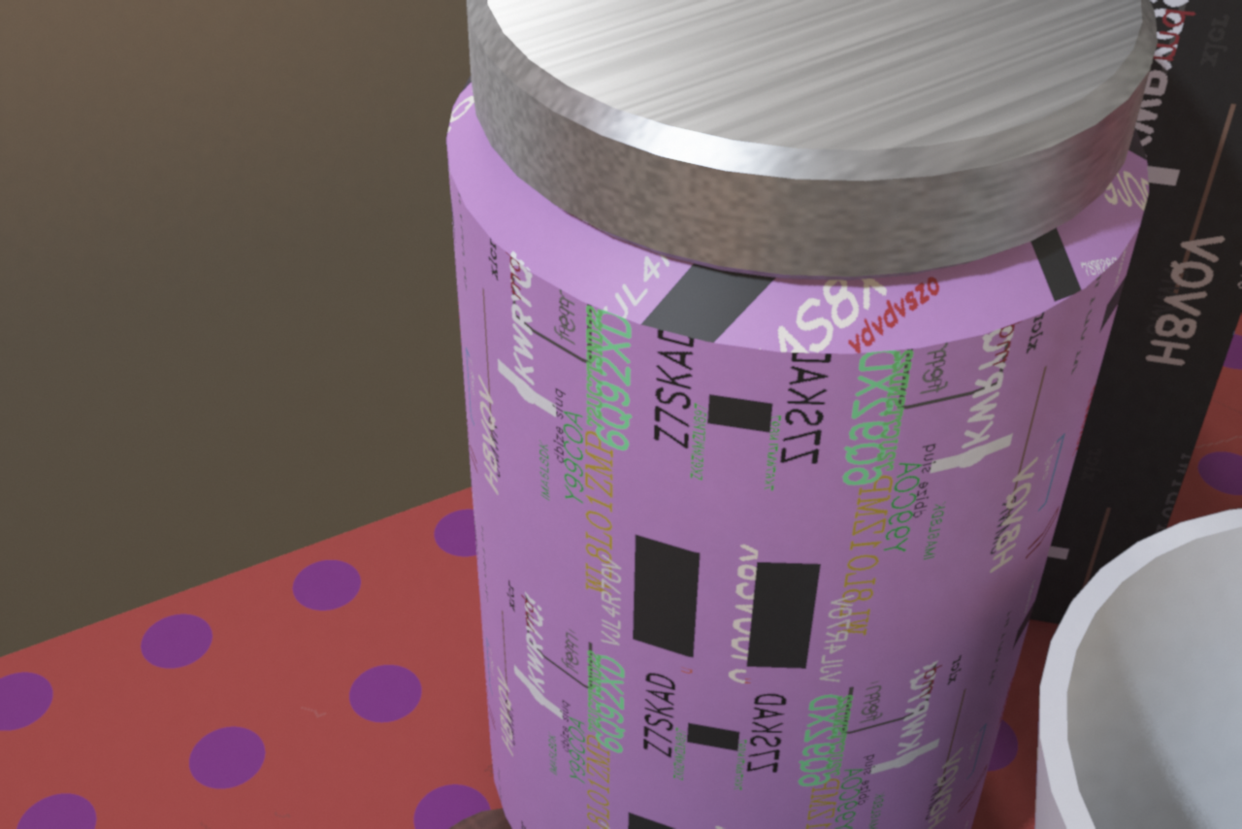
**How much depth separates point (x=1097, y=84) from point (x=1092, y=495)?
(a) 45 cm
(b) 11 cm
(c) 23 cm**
(b)

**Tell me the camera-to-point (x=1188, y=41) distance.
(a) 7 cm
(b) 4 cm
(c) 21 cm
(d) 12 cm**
(c)

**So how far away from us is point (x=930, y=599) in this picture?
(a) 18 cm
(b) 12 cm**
(a)

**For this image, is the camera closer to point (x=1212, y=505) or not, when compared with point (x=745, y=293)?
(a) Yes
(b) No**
(b)

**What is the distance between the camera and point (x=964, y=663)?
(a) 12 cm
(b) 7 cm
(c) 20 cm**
(c)

